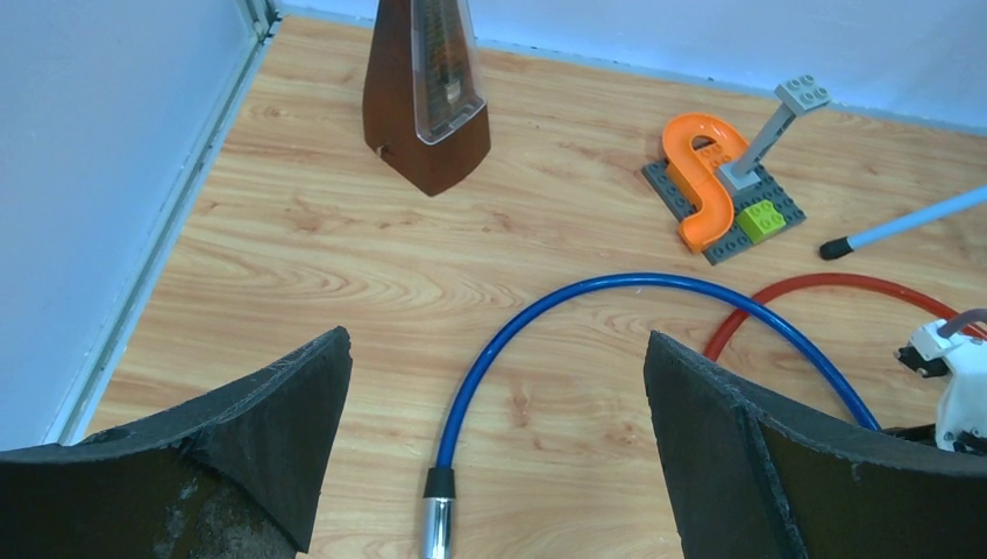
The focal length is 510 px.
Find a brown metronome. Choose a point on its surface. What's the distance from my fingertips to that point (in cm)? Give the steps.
Where the fingertips would meet: pixel (497, 343), depth ~ 14.9 cm
Brown metronome: pixel (426, 125), depth ~ 43.2 cm
Forward = object depth - fingertip depth = 43.2 - 14.9 = 28.3 cm
Right of the fingertips ~ -6.4 cm
Down from the fingertips ~ -15.4 cm
Distance = sqrt(forward**2 + right**2 + down**2) = sqrt(28.3**2 + (-6.4)**2 + (-15.4)**2) = 32.8 cm
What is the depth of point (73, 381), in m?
0.402
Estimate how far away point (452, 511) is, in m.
0.373
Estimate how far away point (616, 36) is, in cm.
60.1
